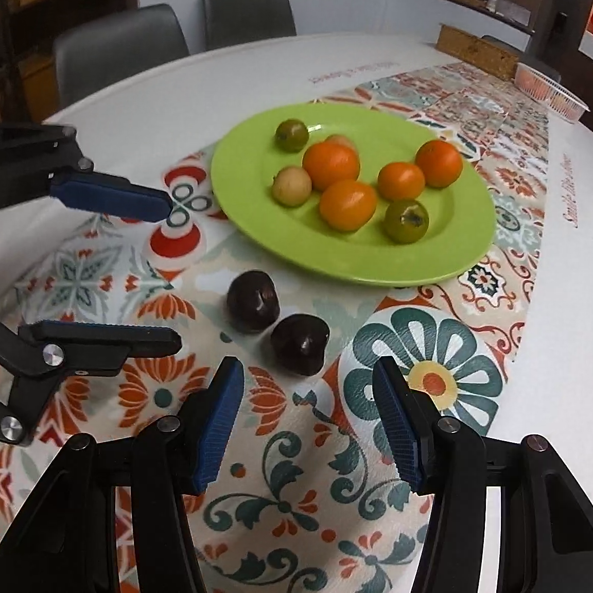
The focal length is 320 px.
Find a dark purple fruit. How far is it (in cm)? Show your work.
Position in the image: (299, 338)
Edges: (292, 371), (304, 314)
Apparent span = sqrt((304 - 292)^2 + (371 - 314)^2) = 58 px
Actual span ≈ 2.7 cm
Distance = focal length * actual span / apparent span = 320 * 2.7 / 58 = 14.9 cm
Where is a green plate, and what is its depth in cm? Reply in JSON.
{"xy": [247, 159], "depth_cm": 22.5}
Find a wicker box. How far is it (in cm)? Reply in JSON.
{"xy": [456, 43], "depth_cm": 70.0}
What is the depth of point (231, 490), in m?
0.113
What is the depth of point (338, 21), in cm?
121.0
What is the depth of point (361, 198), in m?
0.184
